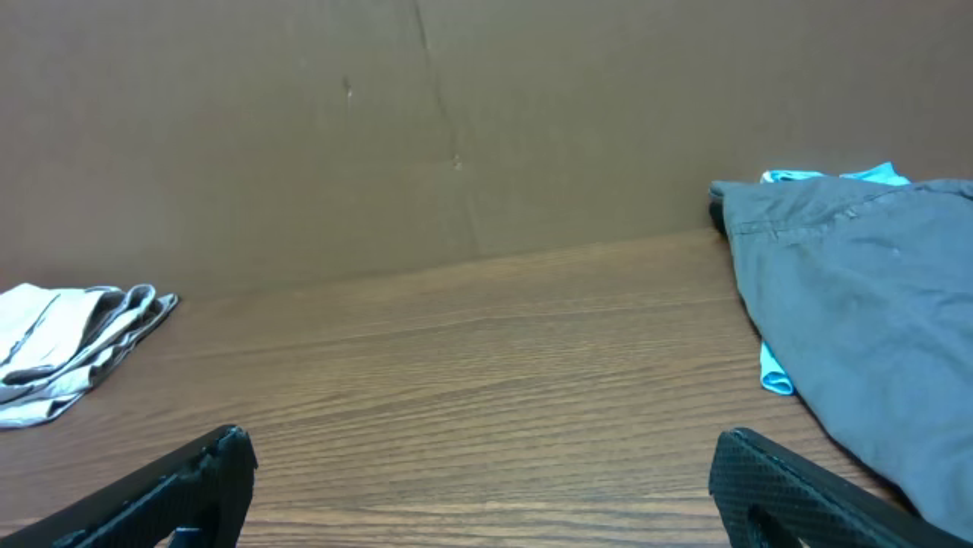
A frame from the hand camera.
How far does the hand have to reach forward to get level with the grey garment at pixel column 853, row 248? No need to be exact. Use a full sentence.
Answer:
Along the gripper's pointing direction, the grey garment at pixel column 853, row 248 lies ahead of the fingertips by 0.30 m.
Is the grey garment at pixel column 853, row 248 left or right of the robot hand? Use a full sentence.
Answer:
With the gripper as reference, the grey garment at pixel column 853, row 248 sits to the right.
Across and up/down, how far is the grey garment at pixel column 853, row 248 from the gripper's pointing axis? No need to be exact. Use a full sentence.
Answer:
Move the gripper 0.30 m to the right and 0.08 m down.
